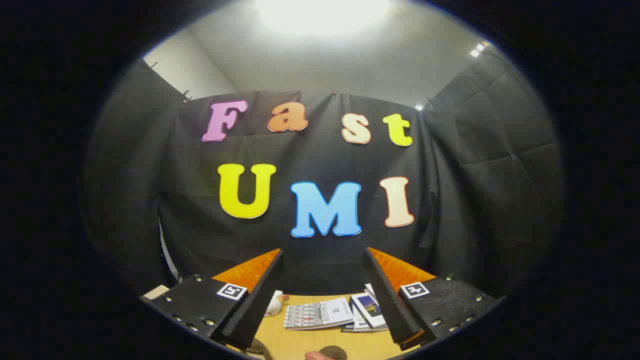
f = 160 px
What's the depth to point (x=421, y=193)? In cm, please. 84.8 cm.
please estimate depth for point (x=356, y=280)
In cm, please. 69.6 cm.
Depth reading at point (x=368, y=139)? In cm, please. 96.2 cm.
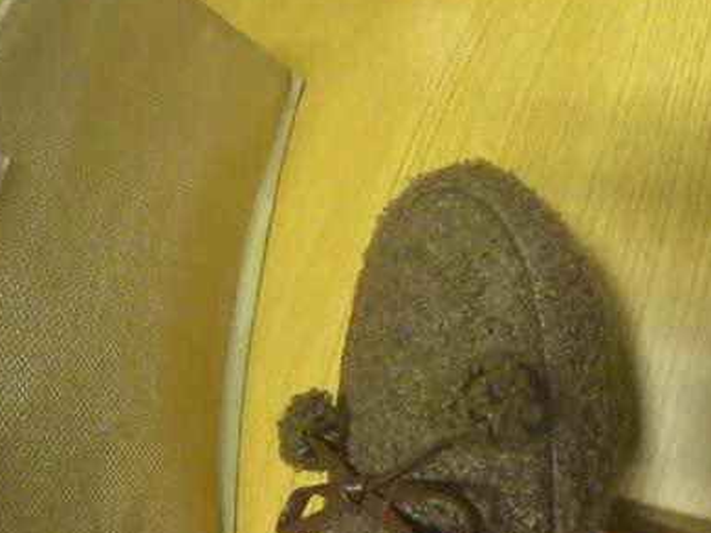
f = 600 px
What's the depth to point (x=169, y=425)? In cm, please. 22.9 cm.
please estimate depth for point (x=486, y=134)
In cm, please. 23.9 cm.
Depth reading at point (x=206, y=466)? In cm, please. 24.4 cm.
